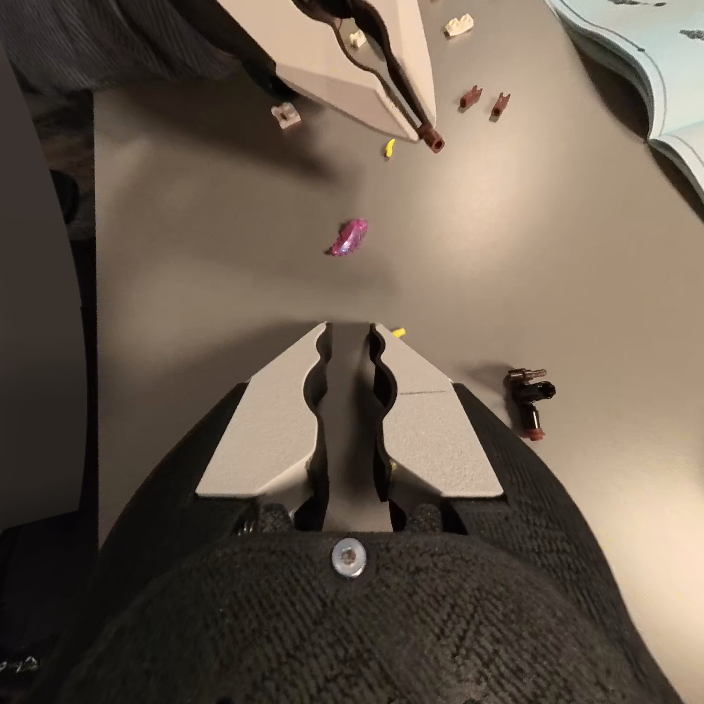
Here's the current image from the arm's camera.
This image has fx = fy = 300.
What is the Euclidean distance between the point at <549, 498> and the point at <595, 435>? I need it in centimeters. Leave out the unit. 9.5
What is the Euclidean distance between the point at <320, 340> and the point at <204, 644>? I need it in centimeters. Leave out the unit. 9.2
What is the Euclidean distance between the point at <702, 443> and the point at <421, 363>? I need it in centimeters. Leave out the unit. 13.0
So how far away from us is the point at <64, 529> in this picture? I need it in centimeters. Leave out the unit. 23.2
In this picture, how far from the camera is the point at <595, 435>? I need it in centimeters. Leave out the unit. 13.1
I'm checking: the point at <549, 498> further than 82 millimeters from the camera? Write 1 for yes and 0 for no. 0
